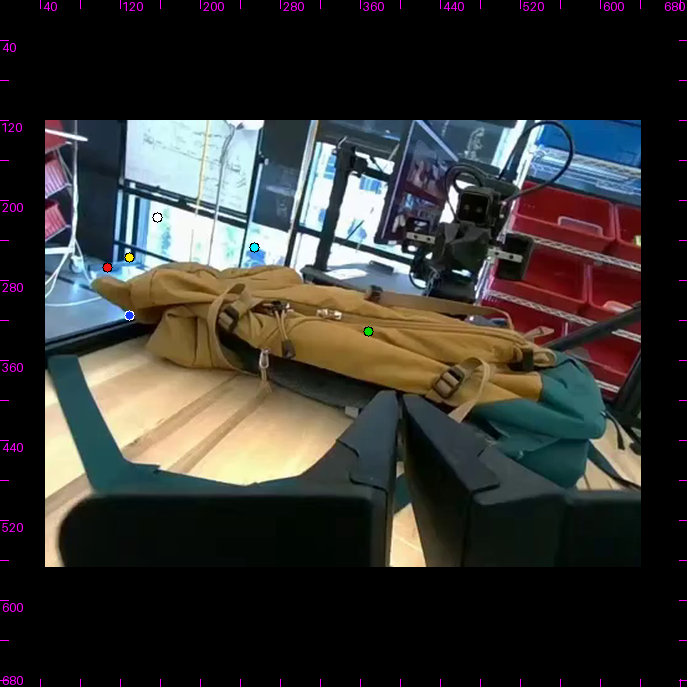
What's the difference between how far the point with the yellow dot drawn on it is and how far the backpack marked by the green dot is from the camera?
Something like 301 cm.
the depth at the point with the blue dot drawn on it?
It's roughly 50 cm from the lens.
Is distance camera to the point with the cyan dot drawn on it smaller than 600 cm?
yep
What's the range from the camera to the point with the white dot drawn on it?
332 cm or so.
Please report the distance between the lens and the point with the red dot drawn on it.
Roughly 342 cm from the viewpoint.
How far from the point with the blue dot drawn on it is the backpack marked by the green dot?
I get 29 cm.
